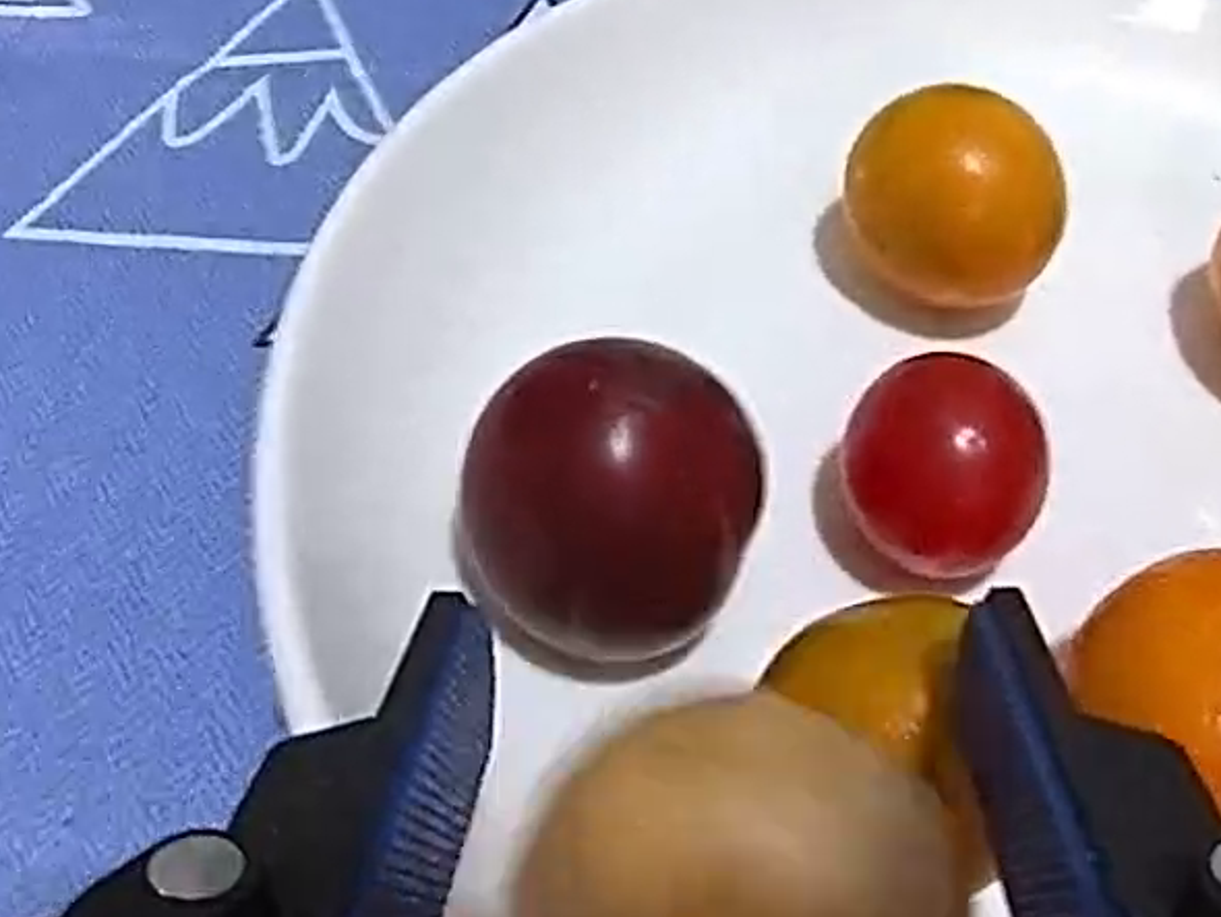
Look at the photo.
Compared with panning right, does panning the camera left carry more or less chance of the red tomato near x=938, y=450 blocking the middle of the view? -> less
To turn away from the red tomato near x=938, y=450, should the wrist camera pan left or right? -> left
